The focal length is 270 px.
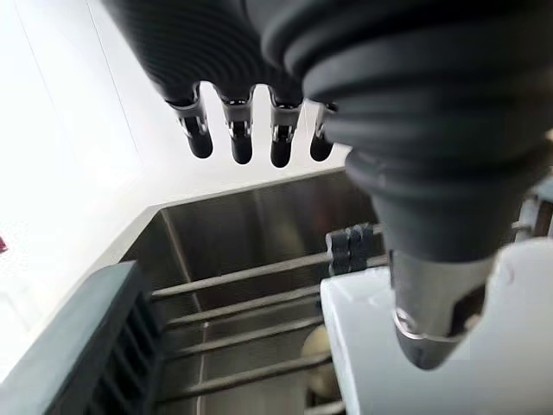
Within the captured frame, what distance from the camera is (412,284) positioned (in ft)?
0.228

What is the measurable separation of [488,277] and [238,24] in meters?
0.082

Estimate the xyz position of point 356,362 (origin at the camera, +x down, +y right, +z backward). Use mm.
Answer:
(48, 26, -95)

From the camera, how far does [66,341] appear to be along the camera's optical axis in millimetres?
108

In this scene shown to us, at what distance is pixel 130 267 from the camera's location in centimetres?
15.9

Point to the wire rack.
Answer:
(251, 307)

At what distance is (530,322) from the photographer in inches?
3.50

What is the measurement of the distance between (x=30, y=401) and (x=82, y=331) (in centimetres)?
3.1

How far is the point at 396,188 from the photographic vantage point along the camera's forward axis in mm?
55

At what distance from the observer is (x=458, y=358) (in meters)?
0.087

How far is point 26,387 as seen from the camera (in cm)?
8.9

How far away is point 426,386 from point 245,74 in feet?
0.366

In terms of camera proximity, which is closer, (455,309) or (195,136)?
(455,309)

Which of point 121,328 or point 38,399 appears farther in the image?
point 121,328

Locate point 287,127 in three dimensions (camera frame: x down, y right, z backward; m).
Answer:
(-0.060, 0.003, -0.170)

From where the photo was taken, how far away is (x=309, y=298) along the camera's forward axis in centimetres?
22.7

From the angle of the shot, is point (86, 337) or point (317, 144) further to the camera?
point (317, 144)
